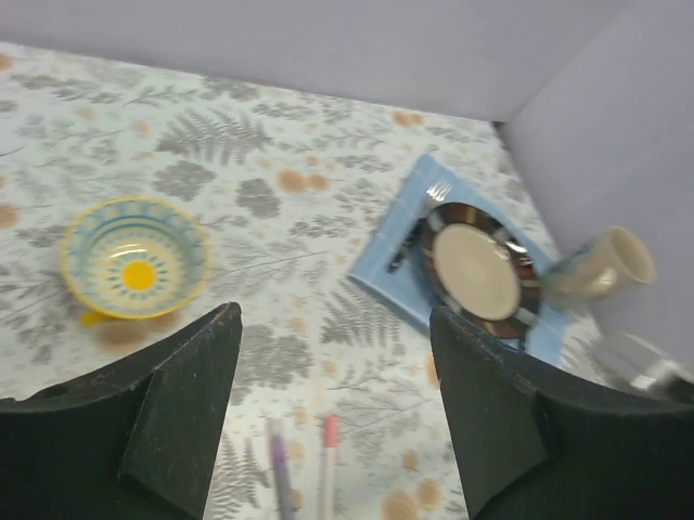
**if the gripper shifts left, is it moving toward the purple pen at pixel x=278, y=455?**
Yes.

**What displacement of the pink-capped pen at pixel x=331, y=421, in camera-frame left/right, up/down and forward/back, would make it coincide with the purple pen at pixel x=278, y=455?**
Left: 5.0cm, down: 1.9cm and back: 3.6cm.

